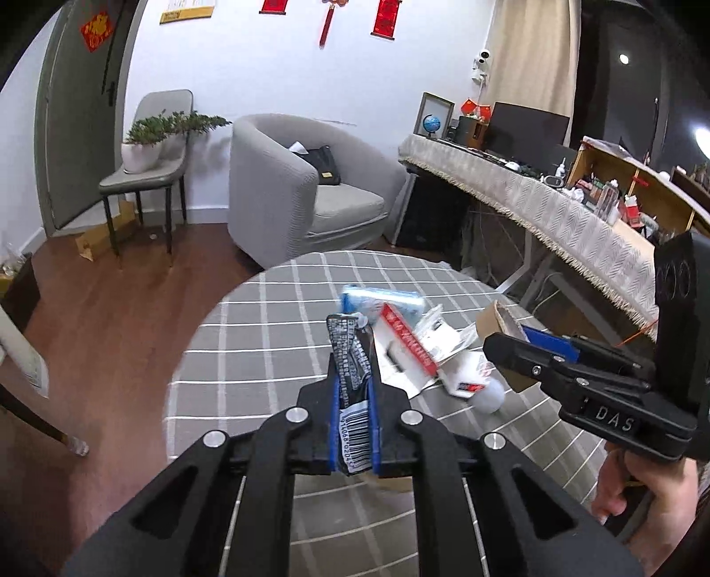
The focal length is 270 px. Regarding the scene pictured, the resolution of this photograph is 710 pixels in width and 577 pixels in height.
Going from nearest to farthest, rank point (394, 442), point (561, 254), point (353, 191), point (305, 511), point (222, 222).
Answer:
point (394, 442) < point (305, 511) < point (561, 254) < point (353, 191) < point (222, 222)

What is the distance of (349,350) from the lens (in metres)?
0.110

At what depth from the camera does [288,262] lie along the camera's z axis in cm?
34.3

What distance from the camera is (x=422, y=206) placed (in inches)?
60.98

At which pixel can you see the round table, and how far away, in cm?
(249,337), 23.6 cm

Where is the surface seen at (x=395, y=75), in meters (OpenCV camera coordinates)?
(0.252, -1.290, 1.211)

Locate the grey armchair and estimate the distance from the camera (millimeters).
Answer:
(302, 195), 790 millimeters

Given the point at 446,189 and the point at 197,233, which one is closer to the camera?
the point at 197,233

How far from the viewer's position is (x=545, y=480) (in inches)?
1.79

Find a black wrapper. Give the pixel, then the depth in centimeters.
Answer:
[353, 355], 10.9 centimeters

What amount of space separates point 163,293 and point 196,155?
2.721 feet

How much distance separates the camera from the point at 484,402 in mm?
223

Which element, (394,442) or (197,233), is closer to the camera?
(394,442)

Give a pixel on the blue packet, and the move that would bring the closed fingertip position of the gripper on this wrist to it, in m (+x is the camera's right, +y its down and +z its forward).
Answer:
(382,302), offset (0.026, -0.027, 0.106)

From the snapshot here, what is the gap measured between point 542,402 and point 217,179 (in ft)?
5.535

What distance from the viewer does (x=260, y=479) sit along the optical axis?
0.052 metres

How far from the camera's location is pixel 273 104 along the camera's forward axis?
46.00 inches

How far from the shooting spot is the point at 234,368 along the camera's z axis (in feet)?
0.678

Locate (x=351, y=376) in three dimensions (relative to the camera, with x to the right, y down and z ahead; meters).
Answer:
(0.000, 0.032, 0.104)

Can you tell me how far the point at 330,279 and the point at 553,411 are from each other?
0.317 metres

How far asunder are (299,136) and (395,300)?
4.247ft
